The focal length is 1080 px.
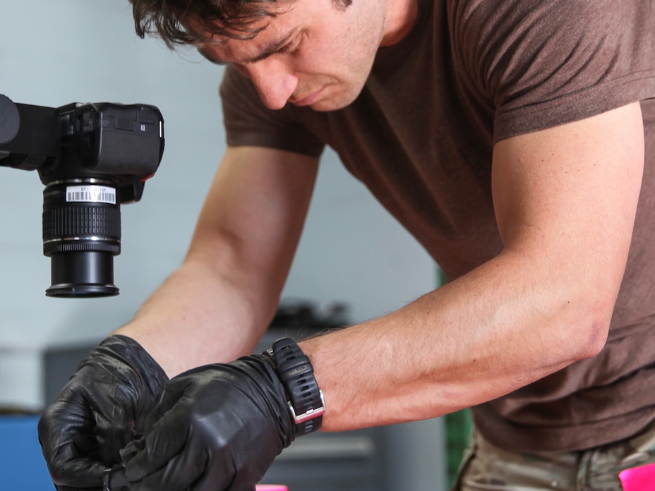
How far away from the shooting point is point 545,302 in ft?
2.69

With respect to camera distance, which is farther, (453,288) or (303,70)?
(303,70)

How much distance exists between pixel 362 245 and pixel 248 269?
2.68 meters

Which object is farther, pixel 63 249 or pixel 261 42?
pixel 261 42

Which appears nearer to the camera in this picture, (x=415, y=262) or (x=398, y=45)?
(x=398, y=45)

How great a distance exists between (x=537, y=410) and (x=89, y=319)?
293cm

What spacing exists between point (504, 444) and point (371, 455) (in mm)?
2187

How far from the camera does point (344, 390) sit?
0.79 m

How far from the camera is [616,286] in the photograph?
2.84 feet

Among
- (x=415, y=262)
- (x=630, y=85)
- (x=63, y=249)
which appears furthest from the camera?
(x=415, y=262)

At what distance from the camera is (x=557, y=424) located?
3.78ft

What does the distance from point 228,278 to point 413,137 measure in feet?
0.86

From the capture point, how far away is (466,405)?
85 centimetres

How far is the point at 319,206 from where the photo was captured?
4.10 meters

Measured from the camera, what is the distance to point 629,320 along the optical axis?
1086mm

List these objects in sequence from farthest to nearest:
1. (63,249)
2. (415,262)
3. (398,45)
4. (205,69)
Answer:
(205,69), (415,262), (398,45), (63,249)

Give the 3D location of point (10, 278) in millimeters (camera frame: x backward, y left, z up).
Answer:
(-3730, 1114, -116)

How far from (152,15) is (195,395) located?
1.37ft

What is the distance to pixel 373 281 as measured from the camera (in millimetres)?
3854

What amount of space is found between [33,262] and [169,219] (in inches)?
23.1

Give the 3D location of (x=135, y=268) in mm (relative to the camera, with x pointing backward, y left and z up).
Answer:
(-4044, 726, -87)

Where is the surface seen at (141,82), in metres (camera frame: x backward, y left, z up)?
(-4.15, 0.73, 0.64)

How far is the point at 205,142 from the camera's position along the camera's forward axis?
14.0 feet
